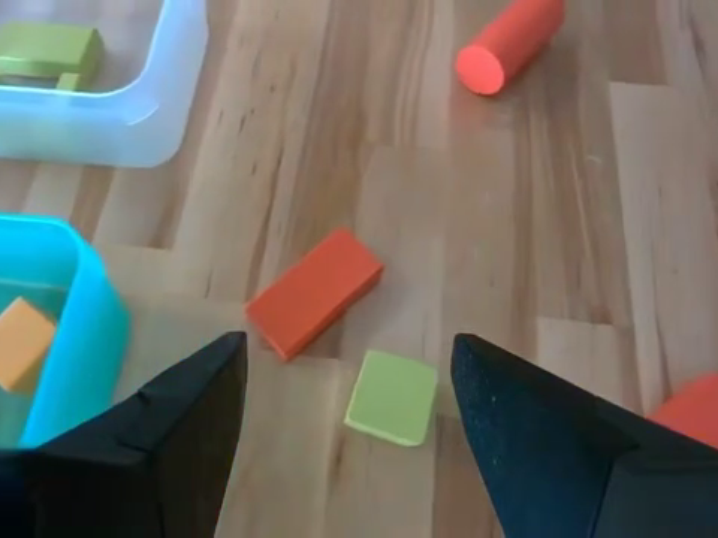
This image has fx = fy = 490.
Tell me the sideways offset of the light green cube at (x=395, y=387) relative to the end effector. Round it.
Roughly 2cm right for the light green cube at (x=395, y=387).

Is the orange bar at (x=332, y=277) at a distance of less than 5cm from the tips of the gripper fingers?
No.

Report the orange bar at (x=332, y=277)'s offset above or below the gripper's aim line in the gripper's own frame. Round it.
The up/down offset of the orange bar at (x=332, y=277) from the tool axis, in the tool frame, is 2cm down.

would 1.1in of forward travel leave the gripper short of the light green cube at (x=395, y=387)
Yes.

